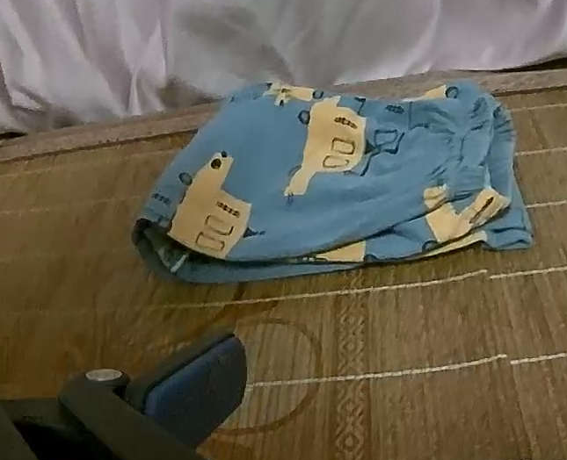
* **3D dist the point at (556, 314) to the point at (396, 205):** 10.0 centimetres
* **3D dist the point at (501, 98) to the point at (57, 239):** 33.4 centimetres
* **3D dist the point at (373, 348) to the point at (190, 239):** 11.5 centimetres
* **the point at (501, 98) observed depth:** 46.0 centimetres
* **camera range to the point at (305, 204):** 35.9 centimetres
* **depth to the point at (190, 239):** 34.4 centimetres
